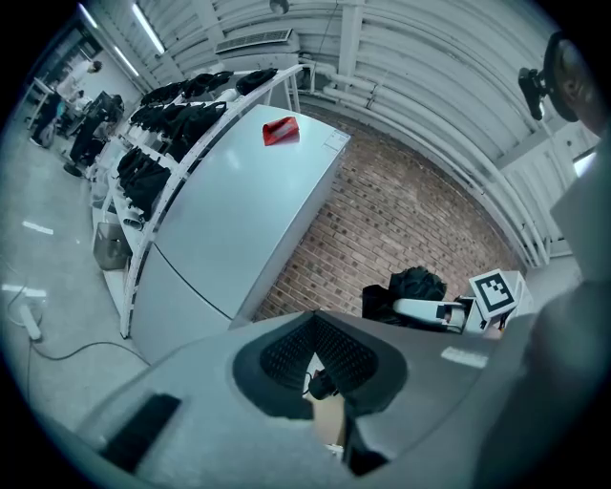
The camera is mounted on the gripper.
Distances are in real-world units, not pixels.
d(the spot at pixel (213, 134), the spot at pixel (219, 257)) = 57 centimetres.
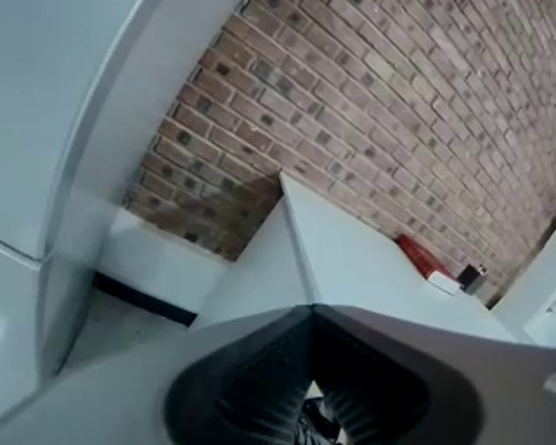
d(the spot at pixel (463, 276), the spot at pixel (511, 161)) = 60 centimetres.
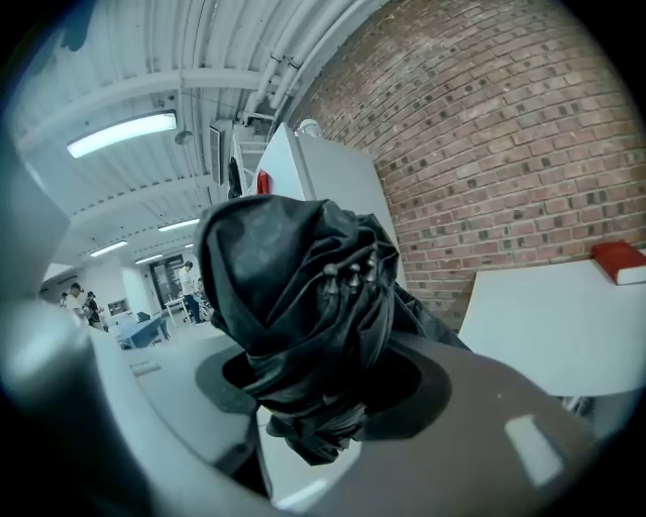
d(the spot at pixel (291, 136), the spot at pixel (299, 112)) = 129 centimetres.
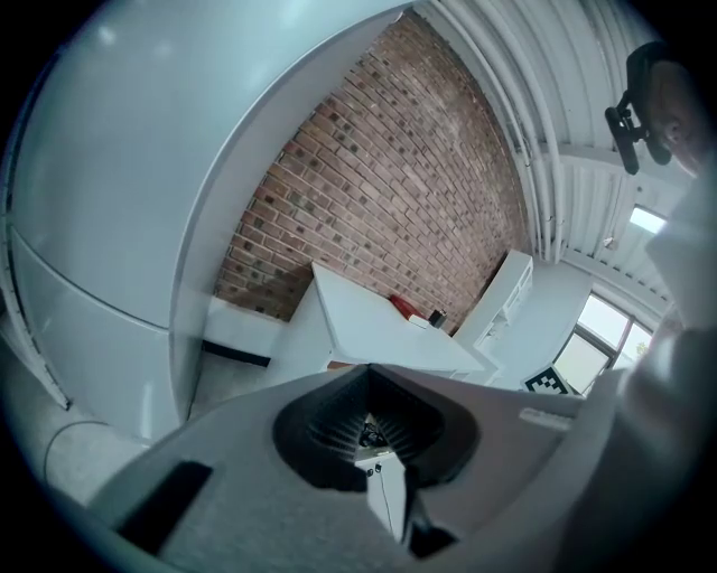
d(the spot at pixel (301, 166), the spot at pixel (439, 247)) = 101 centimetres.
